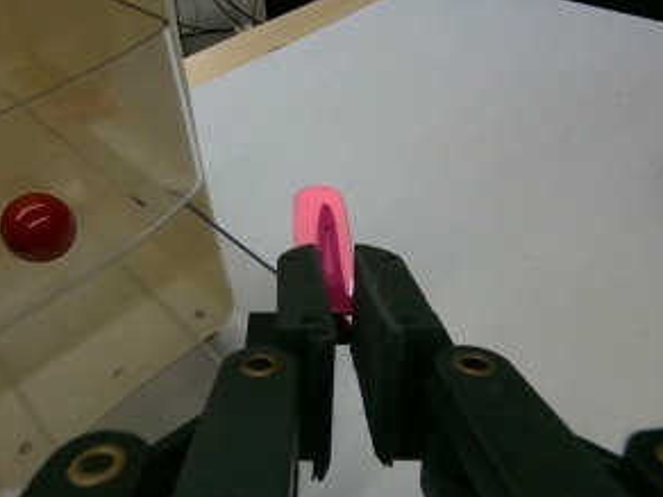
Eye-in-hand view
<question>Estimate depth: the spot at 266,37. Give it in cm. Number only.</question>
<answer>53.4</answer>
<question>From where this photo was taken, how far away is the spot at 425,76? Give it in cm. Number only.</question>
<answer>45.0</answer>
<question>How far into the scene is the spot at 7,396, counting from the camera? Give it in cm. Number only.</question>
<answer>21.5</answer>
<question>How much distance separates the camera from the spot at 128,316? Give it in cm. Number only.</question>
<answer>24.6</answer>
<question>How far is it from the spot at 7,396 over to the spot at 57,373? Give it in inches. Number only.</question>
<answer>0.9</answer>
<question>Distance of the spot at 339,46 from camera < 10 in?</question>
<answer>No.</answer>
